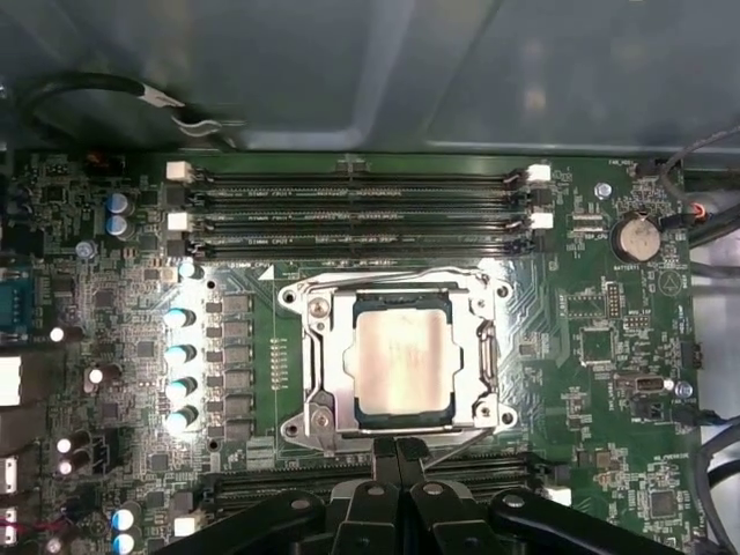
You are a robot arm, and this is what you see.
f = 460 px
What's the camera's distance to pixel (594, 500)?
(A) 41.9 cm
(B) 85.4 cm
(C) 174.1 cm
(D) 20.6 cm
(D)

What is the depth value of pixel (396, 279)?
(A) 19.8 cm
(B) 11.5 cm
(A)

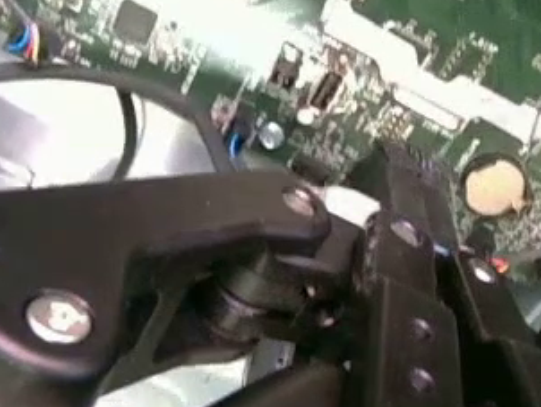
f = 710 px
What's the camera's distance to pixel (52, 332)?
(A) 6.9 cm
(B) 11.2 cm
(A)

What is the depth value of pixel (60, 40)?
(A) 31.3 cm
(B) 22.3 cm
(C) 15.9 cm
(B)

